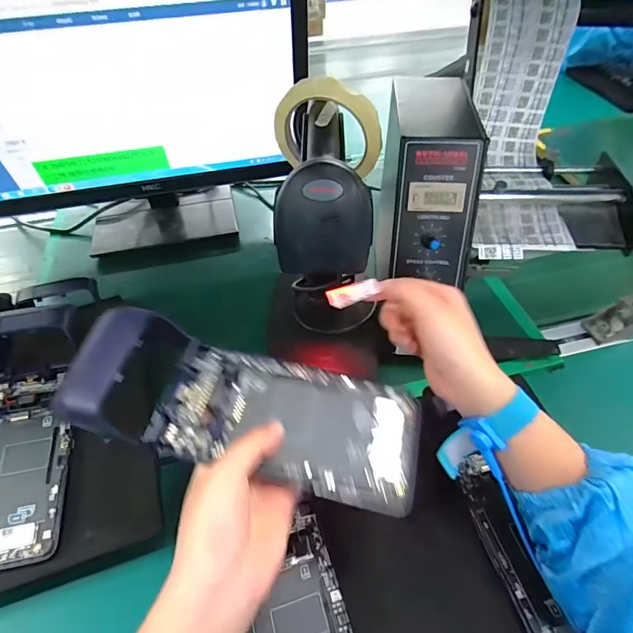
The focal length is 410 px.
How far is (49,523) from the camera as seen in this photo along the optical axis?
12.89 inches

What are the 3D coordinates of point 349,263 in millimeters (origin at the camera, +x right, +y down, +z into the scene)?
(24, -39, 303)

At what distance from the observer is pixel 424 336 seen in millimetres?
305

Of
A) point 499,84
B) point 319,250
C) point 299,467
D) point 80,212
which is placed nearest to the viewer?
point 299,467

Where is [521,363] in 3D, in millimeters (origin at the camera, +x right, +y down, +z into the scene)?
(227, 53, 459)

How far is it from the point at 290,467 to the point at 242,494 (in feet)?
0.109

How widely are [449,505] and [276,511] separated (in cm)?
18.1

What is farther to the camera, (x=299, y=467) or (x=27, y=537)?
(x=27, y=537)

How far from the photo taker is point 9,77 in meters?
0.437

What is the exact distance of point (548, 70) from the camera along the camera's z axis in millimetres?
398

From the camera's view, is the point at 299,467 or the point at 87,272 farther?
the point at 87,272

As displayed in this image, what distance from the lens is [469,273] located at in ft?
1.295

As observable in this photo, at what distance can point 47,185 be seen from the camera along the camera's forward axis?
20.92 inches

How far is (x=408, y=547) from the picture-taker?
34.5 cm

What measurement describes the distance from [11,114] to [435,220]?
47.9cm

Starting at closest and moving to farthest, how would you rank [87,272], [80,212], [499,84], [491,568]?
[491,568] < [499,84] < [87,272] < [80,212]

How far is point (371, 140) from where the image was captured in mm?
363

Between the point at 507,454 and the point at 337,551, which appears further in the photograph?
the point at 337,551

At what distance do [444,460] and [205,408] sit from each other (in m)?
0.175

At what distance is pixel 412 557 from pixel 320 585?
3.13 inches

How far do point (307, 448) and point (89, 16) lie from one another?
1.495 feet

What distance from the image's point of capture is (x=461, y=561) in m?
0.338

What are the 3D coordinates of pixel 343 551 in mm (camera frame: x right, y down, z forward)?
(22, 194, 340)
